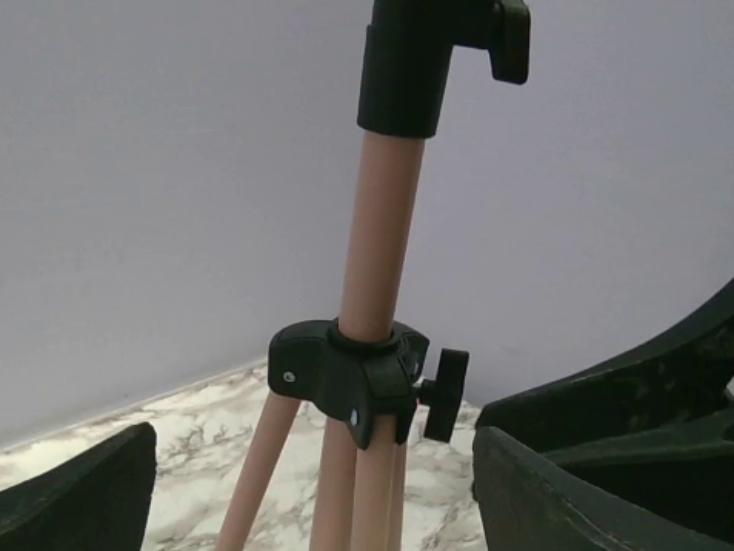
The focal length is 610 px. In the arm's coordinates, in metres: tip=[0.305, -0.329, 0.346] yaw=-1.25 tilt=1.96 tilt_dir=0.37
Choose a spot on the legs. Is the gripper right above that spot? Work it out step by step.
Legs: at (360, 496)
Spot straight below the gripper: below the picture
Gap right in the picture ≈ 0.021 m
Gap up in the picture ≈ 0.047 m
Picture right, in the arm's axes = (cos(yaw), sin(yaw)) = (cos(-1.25), sin(-1.25)) = (0.315, -0.949)
Picture up, in the arm's axes = (-sin(yaw), cos(yaw)) = (0.949, 0.315)
Move = gap right × picture right + gap up × picture up = 0.021 × (0.315, -0.949) + 0.047 × (0.949, 0.315) = (0.051, -0.005) m
Goal = tip + move = (0.305, -0.329) + (0.051, -0.005) = (0.356, -0.334) m
Distance to move = √(0.051² + (-0.005)²) = 0.051 m
Lined up (within 0.02 m)? 0.051 ≥ 0.02, so no
